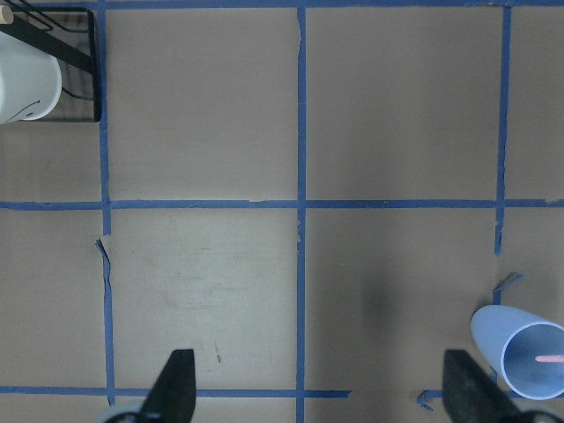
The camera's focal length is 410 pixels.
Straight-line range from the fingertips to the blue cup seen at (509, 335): 35 cm.
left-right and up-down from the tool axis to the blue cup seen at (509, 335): Right by 22 cm, down by 10 cm.
